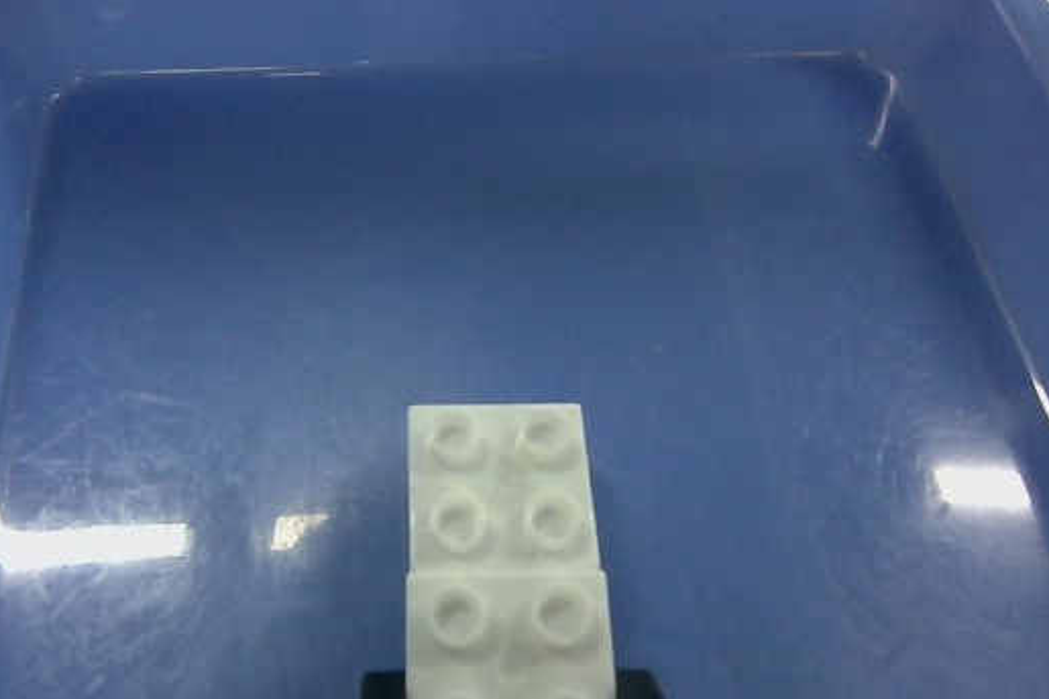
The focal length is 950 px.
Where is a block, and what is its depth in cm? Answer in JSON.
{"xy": [500, 471], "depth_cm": 16.6}
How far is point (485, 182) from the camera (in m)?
0.227
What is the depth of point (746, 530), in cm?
18.4
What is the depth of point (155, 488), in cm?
18.4
